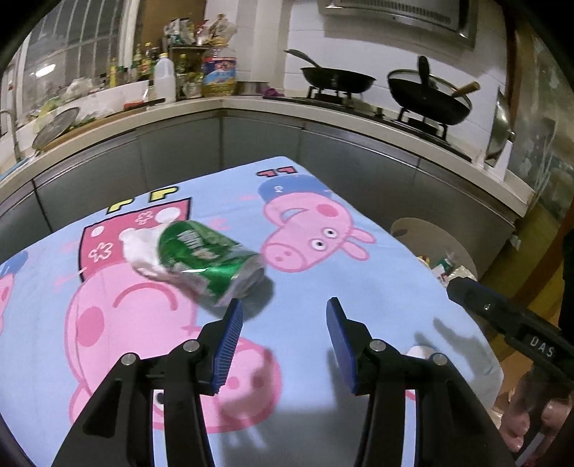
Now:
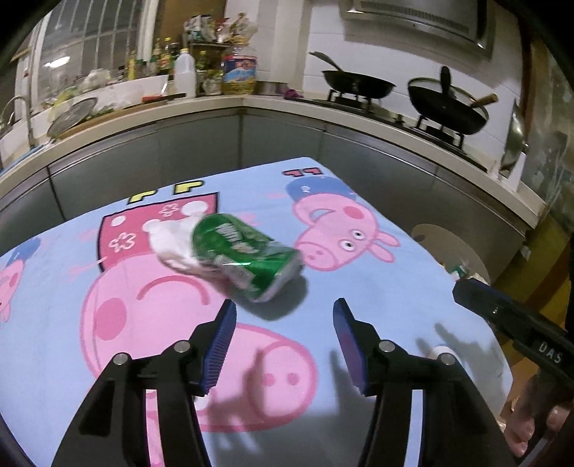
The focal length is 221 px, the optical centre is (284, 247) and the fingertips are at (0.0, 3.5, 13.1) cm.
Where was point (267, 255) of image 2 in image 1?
[223, 261]
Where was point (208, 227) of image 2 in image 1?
[172, 235]
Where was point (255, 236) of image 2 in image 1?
[218, 241]
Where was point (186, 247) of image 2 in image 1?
[155, 254]
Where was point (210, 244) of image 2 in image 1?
[171, 252]
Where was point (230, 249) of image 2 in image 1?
[190, 256]
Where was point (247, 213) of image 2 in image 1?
[217, 217]
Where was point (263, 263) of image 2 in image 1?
[218, 268]
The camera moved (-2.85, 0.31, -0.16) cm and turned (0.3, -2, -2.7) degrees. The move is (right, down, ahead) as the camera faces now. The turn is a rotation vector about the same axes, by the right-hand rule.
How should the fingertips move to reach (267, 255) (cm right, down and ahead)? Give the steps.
In image 1: (223, 261)
Lens distortion: small
Without the rotation = (223, 261) rotated by (-0.3, 2, 2.7) degrees = (231, 259)
Disparity in x = 231 - 267 = -36 px
Pixels from centre = 231 - 284 = -53 px
Depth = (focal length × move right - pixels from centre × move ahead) / disparity = (221 × (-2.85) - (-53) × (-0.16)) / (-36) = (-629.85 - 8.48) / (-36) = -638.33 / (-36) = 17.7 cm
Right of the camera = (x - centre x) × depth / focal length = (267 - 284) × 17.7 / 221 = -1.4 cm
Down from the camera = (y - centre y) × depth / focal length = (255 - 247) × 17.7 / 221 = 0.6 cm
From the fingertips = (right, down, depth) - fingertips = (-1.4, 0.6, 17.7) - (0.0, 3.5, 13.1) = (-1.4, -2.9, 4.6) cm
If I closed now, would that point be between the fingertips? no
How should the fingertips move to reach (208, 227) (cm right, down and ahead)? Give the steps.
In image 1: (172, 235)
Lens distortion: too large to triangulate
Estimated depth ≈ 18.9 cm
Right of the camera ≈ -6.7 cm
Down from the camera ≈ -1.8 cm
From the fingertips = (right, down, depth) - fingertips = (-6.7, -1.8, 18.9) - (0.0, 3.5, 13.1) = (-6.7, -5.3, 5.8) cm
If I closed now, would that point be between the fingertips? no
